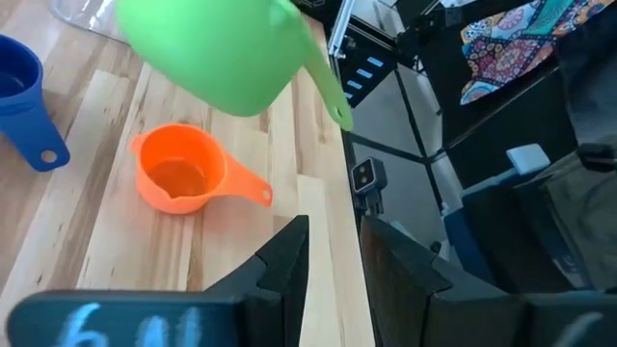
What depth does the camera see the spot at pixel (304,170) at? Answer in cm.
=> 46.1 cm
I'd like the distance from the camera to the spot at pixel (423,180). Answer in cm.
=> 221.3 cm
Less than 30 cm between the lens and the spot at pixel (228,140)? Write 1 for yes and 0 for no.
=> 0
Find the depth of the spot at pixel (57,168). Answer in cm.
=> 27.1 cm
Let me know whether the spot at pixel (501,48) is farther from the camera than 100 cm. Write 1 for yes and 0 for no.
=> 1
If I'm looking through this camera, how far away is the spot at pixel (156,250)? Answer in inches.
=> 12.0 in
